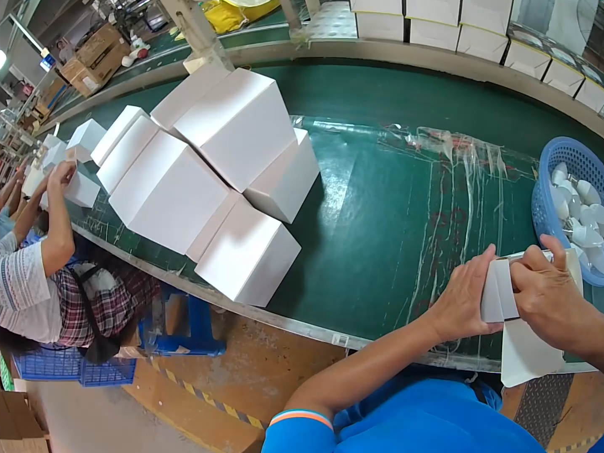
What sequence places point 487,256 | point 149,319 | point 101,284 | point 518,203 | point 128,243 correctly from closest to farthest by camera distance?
point 487,256 → point 518,203 → point 128,243 → point 101,284 → point 149,319

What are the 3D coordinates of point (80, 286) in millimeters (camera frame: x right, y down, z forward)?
(-667, 179, 545)

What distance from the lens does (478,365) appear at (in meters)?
0.29

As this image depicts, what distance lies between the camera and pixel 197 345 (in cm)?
102.5

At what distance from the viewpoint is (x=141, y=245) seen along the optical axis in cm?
52.9

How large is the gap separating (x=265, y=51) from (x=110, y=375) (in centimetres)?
188.9

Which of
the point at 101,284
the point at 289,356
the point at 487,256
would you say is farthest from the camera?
the point at 289,356

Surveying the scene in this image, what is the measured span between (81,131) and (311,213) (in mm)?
973

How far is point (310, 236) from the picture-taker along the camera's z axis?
0.43 meters

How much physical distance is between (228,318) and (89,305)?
0.78 m

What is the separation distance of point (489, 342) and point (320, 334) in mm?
284

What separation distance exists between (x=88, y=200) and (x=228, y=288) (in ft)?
2.16

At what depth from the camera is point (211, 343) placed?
1108 millimetres

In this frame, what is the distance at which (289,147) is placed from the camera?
0.37 meters

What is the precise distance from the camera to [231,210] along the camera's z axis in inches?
13.80

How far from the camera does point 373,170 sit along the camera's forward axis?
1.471 ft

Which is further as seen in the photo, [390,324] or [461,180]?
[461,180]

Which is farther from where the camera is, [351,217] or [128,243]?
[128,243]

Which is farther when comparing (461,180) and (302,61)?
(302,61)

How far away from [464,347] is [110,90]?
5.325ft

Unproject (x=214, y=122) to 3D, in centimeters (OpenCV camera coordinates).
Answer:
(-9.9, -11.8, 26.2)

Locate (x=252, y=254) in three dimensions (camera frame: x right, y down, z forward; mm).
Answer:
(-63, 35, 321)

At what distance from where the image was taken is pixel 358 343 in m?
0.36
